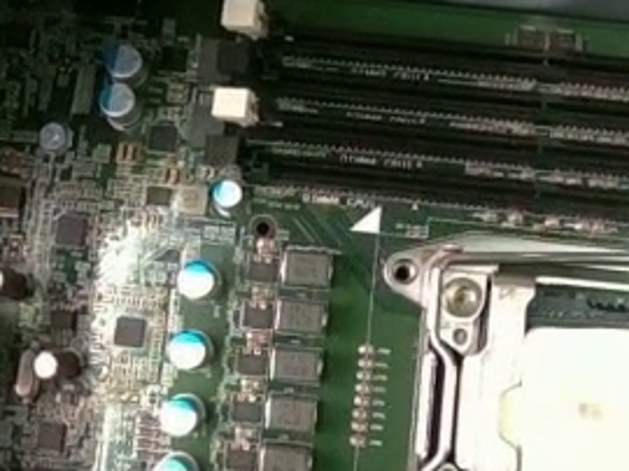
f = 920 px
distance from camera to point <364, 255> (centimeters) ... 20.6
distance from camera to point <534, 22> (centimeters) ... 21.1
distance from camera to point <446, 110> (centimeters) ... 20.8
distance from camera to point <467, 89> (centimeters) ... 20.8
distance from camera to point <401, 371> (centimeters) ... 20.3
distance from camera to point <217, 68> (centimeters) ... 19.5
